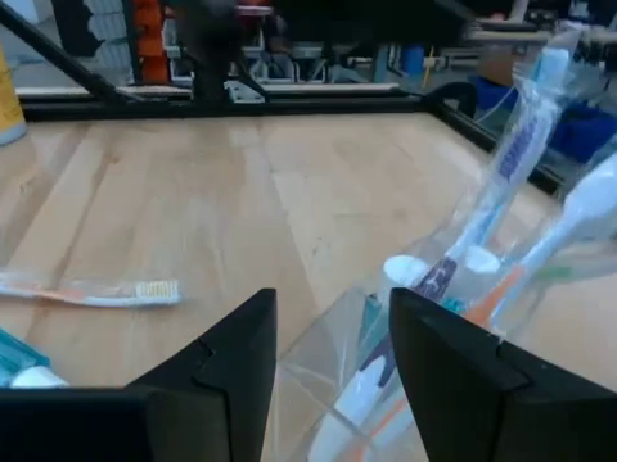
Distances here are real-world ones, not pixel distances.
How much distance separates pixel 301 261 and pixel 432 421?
27.0cm

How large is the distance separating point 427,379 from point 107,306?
10.46 inches

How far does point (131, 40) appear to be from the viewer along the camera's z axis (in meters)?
2.30

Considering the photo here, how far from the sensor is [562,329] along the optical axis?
301 mm

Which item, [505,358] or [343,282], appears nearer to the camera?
[505,358]

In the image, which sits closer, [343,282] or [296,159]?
[343,282]

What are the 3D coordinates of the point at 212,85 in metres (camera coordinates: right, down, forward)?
(-0.147, -0.224, 0.631)

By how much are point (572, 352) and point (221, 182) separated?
0.35m

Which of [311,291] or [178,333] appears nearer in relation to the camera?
[178,333]

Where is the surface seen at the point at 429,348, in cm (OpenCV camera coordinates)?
(2.4, 2.3, 8.2)

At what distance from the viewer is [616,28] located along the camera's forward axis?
3004 mm

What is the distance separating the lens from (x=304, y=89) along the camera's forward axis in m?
0.73

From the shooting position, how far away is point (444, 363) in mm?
76

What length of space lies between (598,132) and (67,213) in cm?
314.5

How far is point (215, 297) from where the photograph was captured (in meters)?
0.30

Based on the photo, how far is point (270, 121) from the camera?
0.64 metres

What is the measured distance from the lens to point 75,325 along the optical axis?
0.27 meters

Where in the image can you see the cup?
(336, 353)
